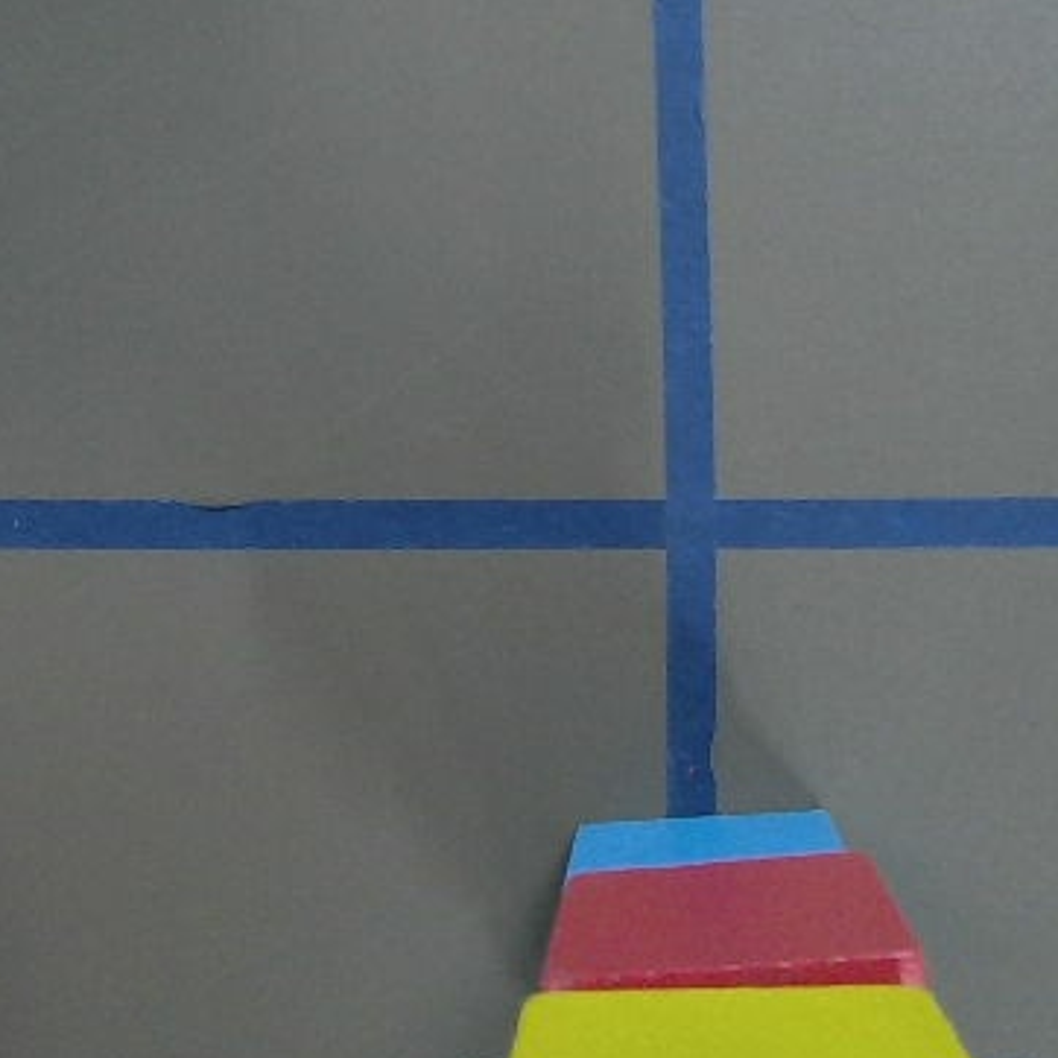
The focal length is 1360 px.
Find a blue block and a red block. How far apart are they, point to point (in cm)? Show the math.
Blue block: pixel (723, 834), depth ≈ 25.9 cm
Red block: pixel (764, 922), depth ≈ 20.5 cm
Offset in the image plane ≈ 0.5 cm
Depth offset = 25.9 - 20.5 = 5.4 cm
Straight-line distance = √(offset in the image plane² + depth offset²) = √(0.5² + 5.4²) = 5.4 cm
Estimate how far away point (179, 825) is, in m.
0.273
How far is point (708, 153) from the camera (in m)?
0.275
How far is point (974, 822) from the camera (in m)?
0.270
